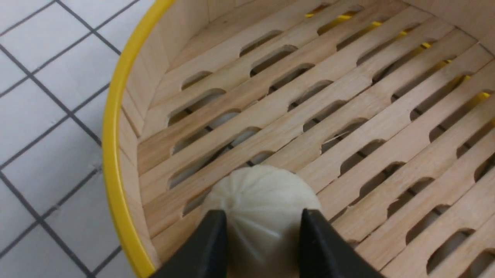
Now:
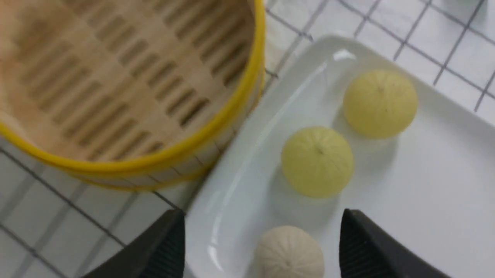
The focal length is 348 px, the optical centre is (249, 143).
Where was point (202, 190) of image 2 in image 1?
out of view
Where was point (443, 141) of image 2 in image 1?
out of view
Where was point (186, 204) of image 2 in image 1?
out of view
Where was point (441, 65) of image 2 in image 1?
out of view
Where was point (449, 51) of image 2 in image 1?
out of view
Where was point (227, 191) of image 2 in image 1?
out of view
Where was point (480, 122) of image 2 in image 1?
out of view
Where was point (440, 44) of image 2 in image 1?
out of view
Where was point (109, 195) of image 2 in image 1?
out of view
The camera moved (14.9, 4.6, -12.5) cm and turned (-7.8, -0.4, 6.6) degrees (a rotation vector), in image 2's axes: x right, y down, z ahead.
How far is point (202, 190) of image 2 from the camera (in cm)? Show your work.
In image 1: out of view, so can't triangulate
Estimated depth ≈ 27.5 cm
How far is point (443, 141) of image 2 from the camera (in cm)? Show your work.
In image 1: out of view, so can't triangulate
Estimated depth ≈ 29.1 cm
